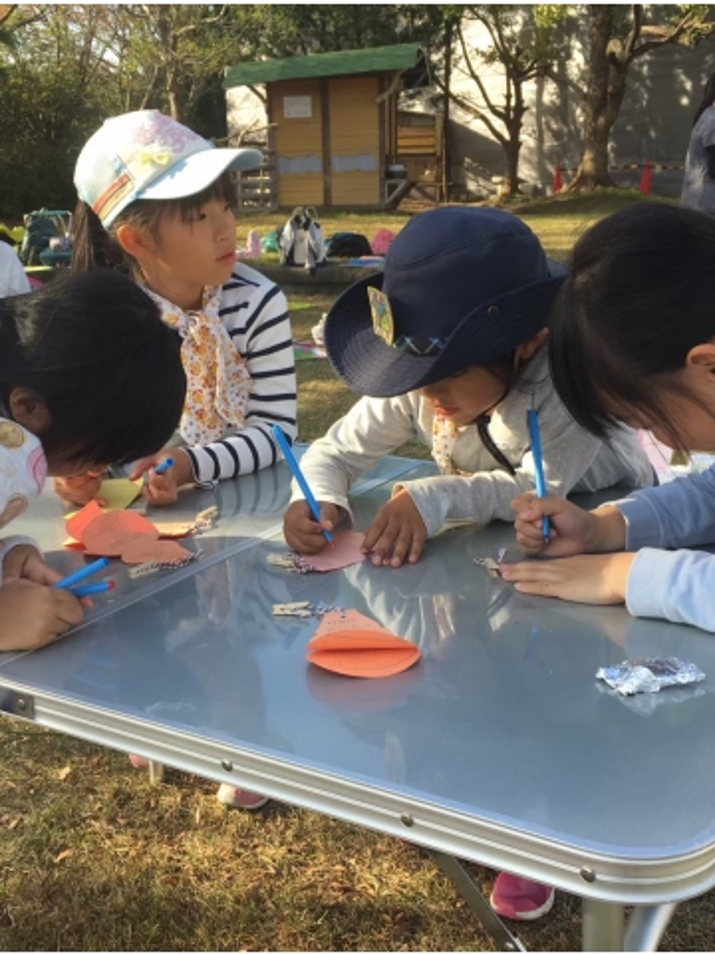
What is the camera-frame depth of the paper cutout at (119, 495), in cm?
157.1
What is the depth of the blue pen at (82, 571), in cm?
113.7
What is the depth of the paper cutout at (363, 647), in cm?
95.6
